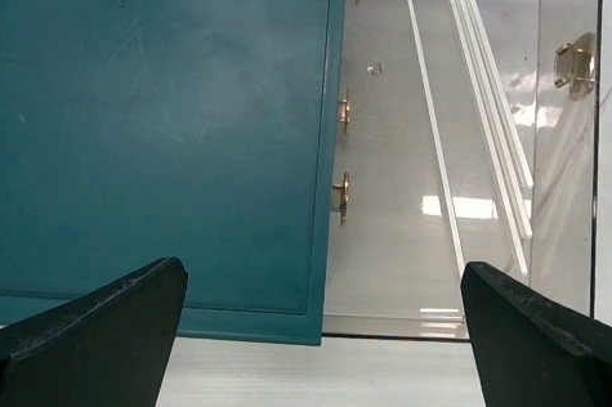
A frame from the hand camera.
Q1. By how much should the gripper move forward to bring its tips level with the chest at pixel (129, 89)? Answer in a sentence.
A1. The fingertips would draw even with the chest at pixel (129, 89) after a forward move of 12.5 cm.

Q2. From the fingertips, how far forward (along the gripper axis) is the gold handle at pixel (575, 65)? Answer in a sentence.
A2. Moving straight along its axis, the tool tip reaches the level of the gold handle at pixel (575, 65) after 26.2 cm.

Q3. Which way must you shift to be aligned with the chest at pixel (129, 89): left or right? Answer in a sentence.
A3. With respect to the fingers, the chest at pixel (129, 89) is located on the left.

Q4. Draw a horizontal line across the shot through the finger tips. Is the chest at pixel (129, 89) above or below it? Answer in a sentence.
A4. In the shot, the chest at pixel (129, 89) is above the finger tips.

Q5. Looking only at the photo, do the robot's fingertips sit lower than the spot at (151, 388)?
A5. No.

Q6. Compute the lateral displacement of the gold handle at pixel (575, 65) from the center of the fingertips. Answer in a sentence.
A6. The off-center distance of the gold handle at pixel (575, 65) from the gripper centerline is 18.9 cm right.

